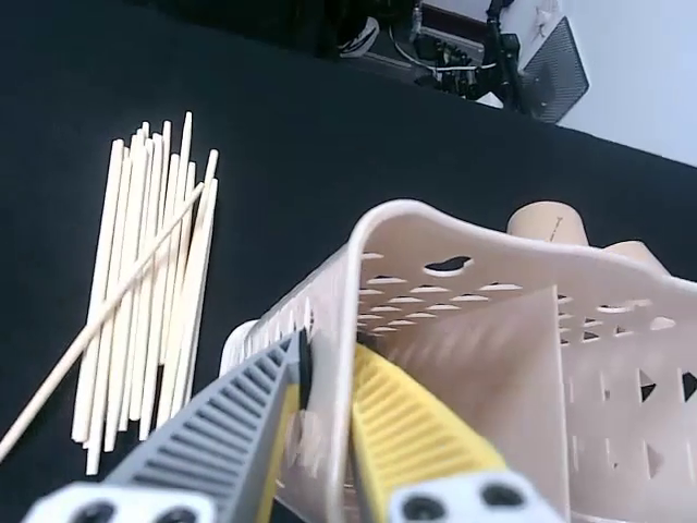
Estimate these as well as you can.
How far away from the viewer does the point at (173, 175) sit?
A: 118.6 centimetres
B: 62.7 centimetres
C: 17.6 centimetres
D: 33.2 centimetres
D
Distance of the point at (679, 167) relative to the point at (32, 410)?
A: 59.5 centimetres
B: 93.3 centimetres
A
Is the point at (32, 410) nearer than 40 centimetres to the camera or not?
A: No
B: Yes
B
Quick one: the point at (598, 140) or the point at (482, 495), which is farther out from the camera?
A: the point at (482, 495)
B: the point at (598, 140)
B
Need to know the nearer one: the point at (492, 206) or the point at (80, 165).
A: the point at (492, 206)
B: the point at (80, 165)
B
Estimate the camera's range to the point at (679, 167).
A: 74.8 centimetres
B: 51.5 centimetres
B
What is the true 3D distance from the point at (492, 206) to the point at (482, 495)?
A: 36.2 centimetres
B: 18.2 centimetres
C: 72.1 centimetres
A
